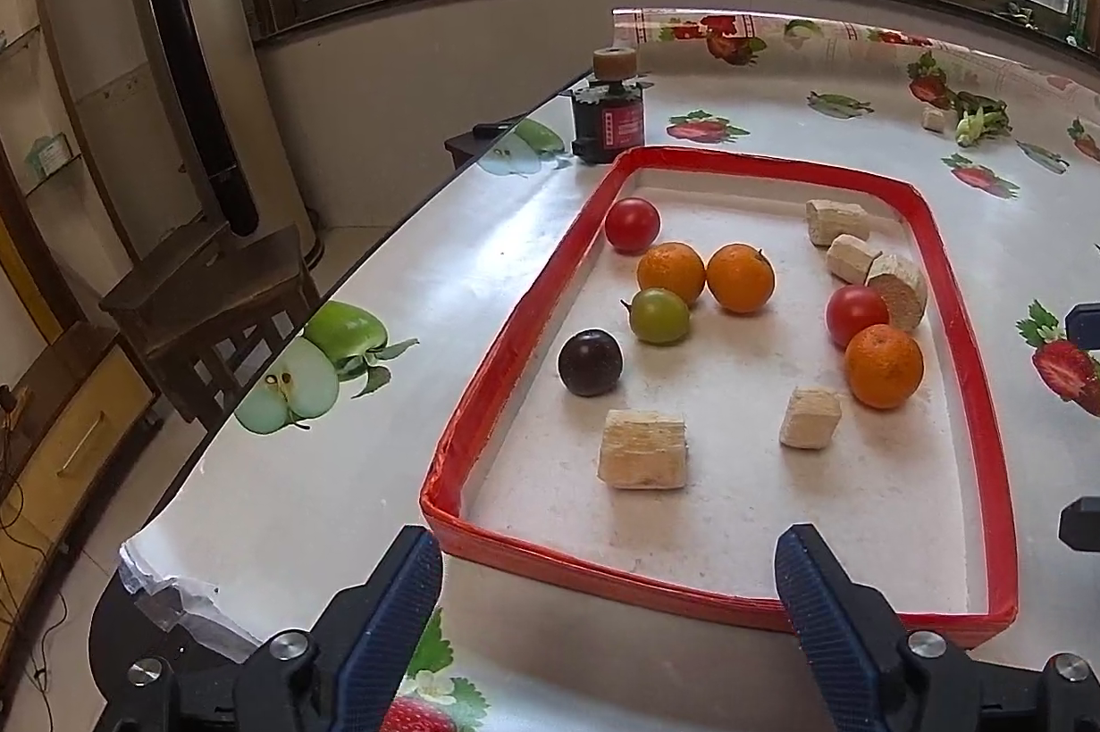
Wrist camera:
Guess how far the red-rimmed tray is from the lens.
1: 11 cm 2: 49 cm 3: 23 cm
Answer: 3
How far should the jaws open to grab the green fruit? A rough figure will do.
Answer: 3 cm
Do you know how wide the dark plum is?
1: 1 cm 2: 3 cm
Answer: 2
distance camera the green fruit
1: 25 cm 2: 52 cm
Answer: 1
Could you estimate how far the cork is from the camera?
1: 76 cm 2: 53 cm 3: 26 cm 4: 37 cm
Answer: 4
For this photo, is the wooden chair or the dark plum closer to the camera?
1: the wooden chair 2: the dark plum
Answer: 2
